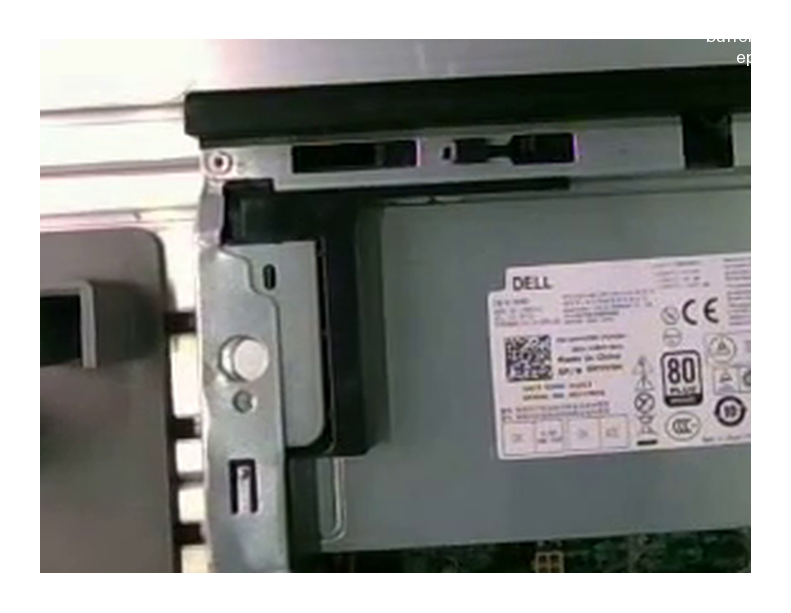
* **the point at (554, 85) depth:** 21.0 cm
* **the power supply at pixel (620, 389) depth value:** 22.1 cm
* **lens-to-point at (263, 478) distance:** 21.6 cm
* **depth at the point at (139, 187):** 39.3 cm
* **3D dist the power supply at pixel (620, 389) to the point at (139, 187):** 23.5 cm
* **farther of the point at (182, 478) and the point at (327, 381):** The point at (182, 478)
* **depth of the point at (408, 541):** 22.6 cm
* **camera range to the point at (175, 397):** 39.3 cm
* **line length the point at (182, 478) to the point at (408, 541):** 18.7 cm
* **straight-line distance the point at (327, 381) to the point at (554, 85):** 7.9 cm
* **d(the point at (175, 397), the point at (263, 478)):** 18.6 cm
